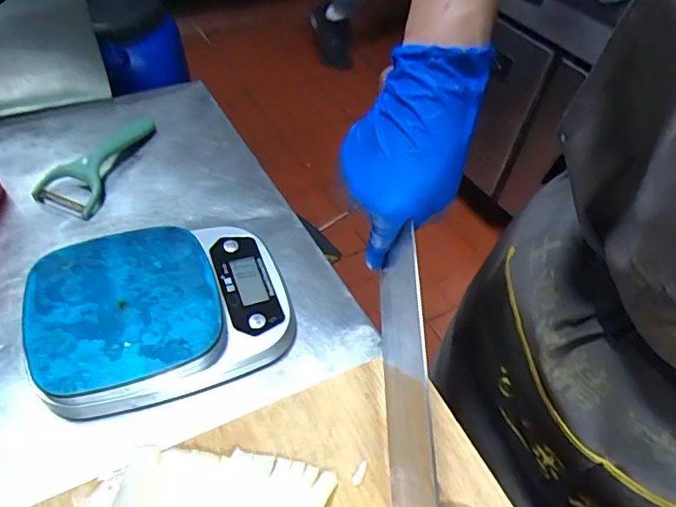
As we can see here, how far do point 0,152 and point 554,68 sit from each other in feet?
3.39

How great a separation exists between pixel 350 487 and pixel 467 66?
265 mm

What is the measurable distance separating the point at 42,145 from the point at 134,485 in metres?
0.38

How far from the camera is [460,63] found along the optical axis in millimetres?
282

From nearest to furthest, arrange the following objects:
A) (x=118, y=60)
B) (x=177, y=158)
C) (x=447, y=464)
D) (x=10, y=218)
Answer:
(x=447, y=464) < (x=10, y=218) < (x=177, y=158) < (x=118, y=60)

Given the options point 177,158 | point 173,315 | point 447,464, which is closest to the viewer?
point 447,464

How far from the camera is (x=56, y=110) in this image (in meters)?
0.56

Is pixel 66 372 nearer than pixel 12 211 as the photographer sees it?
Yes

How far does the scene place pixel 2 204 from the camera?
0.46m

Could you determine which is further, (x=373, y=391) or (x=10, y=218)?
(x=10, y=218)

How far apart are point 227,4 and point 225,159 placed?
71.11 inches

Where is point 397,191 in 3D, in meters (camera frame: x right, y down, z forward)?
(0.036, -0.037, 0.298)

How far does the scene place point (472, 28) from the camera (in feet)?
0.92

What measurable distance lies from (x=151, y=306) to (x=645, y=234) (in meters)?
0.32

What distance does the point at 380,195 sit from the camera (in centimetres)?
30.1

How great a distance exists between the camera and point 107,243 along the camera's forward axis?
1.329 feet

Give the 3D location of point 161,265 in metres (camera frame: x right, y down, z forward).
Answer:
(-0.142, 0.009, 0.399)

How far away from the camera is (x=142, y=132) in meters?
0.53

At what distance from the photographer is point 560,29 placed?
1065mm

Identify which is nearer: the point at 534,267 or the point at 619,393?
the point at 619,393

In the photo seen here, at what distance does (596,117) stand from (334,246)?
3.904 ft

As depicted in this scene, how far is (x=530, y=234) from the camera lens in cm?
37.2

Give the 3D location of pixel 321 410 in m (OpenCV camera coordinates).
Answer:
(-0.012, 0.109, 0.346)
